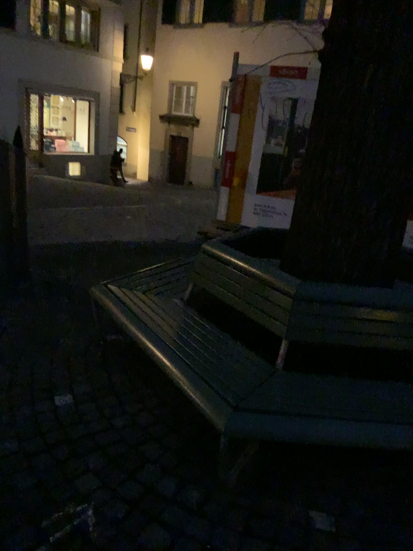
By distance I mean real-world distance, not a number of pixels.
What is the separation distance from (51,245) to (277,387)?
3552 millimetres

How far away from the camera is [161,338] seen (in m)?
2.09

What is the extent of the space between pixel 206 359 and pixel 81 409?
67cm

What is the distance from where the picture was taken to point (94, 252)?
4766 millimetres

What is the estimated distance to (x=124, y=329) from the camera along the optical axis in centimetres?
227

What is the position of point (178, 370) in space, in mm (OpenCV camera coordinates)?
(-110, 410, 1858)

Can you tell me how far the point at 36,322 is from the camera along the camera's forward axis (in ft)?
10.0

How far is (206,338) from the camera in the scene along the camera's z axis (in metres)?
2.21

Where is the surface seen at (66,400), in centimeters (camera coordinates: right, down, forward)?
(-67, 63, 221)

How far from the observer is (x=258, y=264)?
240 centimetres

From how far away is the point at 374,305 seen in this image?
2014 mm

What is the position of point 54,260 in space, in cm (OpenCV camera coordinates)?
(-145, -9, 435)

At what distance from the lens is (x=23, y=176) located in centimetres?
355

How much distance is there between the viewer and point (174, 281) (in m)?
3.07
